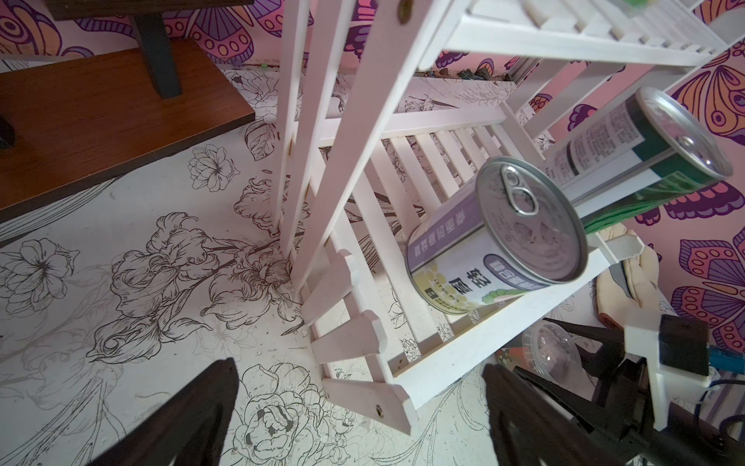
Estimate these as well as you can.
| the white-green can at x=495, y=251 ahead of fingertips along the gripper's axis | 5.0 centimetres. |
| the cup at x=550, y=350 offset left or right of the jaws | Right 22.0 centimetres. |
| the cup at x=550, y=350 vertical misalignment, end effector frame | Down 16.5 centimetres. |
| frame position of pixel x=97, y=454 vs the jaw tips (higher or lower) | Lower. |
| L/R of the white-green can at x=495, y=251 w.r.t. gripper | Right. |
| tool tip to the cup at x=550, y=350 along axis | 14.6 centimetres. |
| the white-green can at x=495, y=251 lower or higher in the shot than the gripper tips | Higher. |
